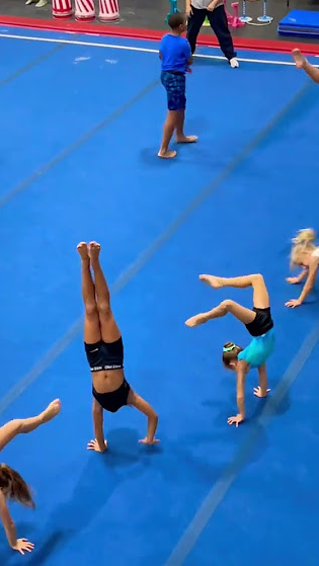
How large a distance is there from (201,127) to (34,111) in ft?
6.92

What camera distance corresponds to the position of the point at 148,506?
5542 mm

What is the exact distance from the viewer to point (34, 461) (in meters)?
5.90

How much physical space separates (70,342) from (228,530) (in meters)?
2.19

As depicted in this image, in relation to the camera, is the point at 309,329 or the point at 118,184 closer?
the point at 309,329

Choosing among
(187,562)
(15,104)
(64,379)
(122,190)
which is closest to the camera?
(187,562)

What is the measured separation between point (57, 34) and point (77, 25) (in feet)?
1.36

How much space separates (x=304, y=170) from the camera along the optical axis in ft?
29.5

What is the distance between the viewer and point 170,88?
8910 mm

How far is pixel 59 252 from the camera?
8.01 meters

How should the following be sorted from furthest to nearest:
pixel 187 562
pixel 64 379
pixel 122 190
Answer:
pixel 122 190 → pixel 64 379 → pixel 187 562

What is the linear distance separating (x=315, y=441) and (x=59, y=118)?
5.85 meters

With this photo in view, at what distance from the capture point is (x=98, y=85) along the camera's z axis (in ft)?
36.3

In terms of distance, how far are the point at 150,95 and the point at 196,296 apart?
4215mm

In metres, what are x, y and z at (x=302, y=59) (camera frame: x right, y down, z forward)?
(1.28, -2.00, 7.72)

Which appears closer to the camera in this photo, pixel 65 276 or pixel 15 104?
pixel 65 276

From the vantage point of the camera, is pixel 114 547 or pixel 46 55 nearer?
pixel 114 547

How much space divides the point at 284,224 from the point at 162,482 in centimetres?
330

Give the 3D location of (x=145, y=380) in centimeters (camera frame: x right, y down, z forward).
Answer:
(-11, 73, 650)

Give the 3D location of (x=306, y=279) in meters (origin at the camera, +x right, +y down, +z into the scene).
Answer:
(1.26, -0.03, 7.39)

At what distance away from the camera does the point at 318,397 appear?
6.25 metres

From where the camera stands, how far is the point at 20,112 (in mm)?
10550

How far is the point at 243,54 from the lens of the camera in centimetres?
1167
